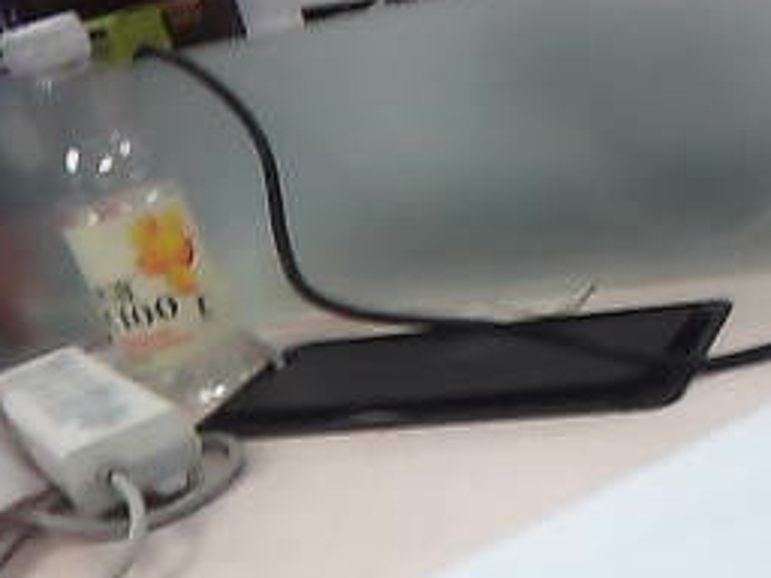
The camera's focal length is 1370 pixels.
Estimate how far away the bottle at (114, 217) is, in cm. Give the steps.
Real size ≈ 6.2 cm
Opposite edges: (66, 242), (176, 185)
Size in pixels = √((176 − 66)² + (242 − 185)²) = 124 px
Distance from the camera = focal length × real size ÷ size in pixels = 1370 × 6.2 ÷ 124 = 68.5 cm
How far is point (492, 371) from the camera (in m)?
0.656
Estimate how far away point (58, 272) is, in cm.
86.5
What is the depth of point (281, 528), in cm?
57.8
